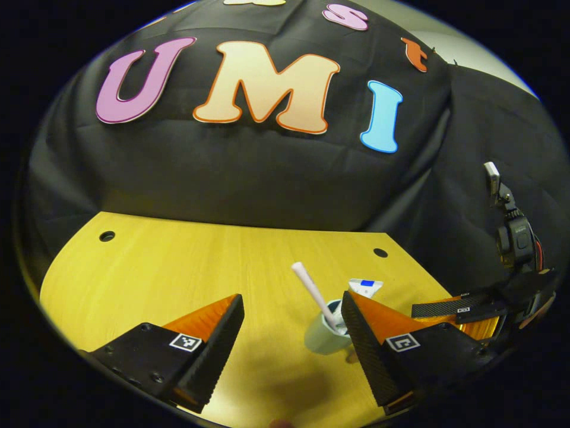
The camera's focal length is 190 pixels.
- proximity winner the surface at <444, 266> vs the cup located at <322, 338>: the cup located at <322, 338>
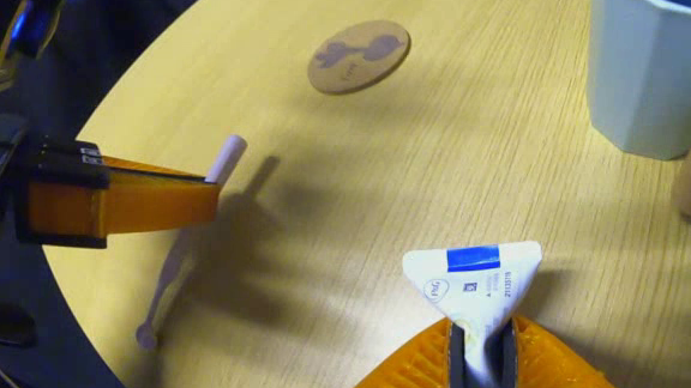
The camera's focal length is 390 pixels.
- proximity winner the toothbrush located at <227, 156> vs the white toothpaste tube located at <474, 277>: the white toothpaste tube
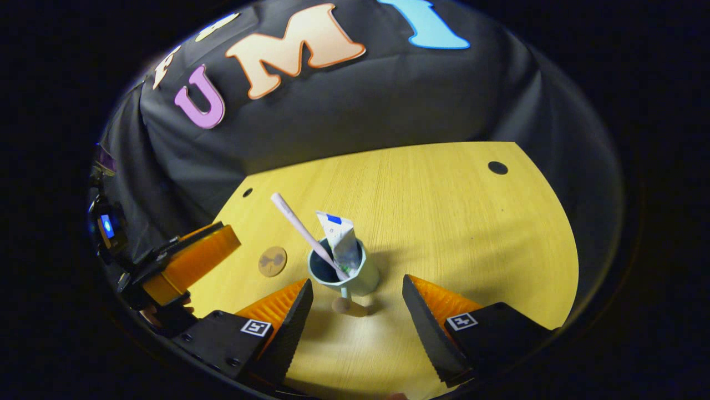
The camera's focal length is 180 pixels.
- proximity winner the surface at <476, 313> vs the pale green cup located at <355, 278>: the surface at <476, 313>
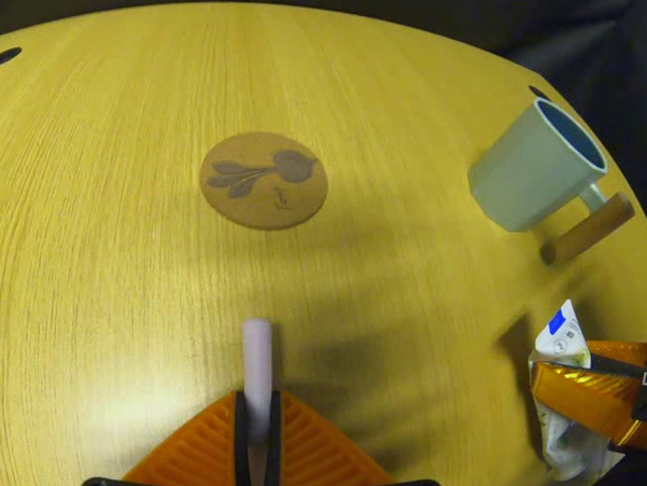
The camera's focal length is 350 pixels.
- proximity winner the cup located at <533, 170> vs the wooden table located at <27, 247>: the wooden table
